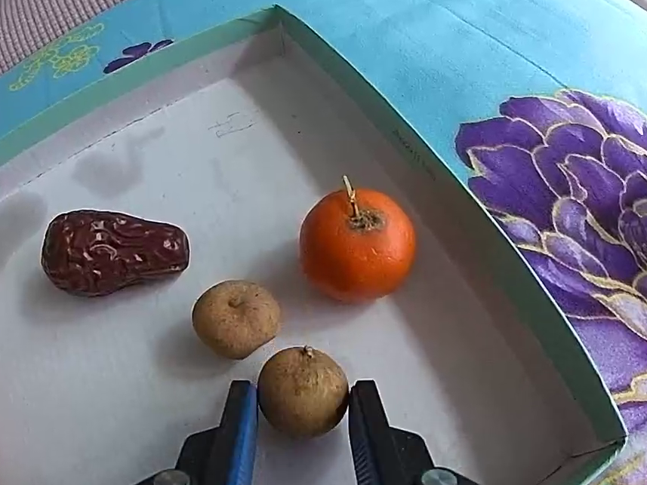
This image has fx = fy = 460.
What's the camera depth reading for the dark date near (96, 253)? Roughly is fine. Seen from the camera, the dark date near (96, 253) lies at a depth of 149 mm.
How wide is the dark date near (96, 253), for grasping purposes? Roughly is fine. The breadth of the dark date near (96, 253) is about 29 mm.
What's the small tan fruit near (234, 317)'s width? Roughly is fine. The small tan fruit near (234, 317) measures 25 mm across.
